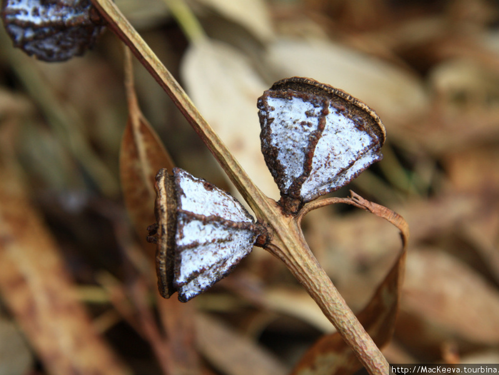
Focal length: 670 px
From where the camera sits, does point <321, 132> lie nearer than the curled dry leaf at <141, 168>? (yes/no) yes
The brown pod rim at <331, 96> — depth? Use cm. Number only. 9.8
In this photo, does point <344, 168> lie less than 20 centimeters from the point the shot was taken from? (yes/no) yes
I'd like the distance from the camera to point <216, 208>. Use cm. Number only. 9.4
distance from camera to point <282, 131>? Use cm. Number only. 9.9
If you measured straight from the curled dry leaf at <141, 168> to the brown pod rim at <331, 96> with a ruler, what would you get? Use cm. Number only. 4.1
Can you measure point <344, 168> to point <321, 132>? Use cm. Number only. 0.6
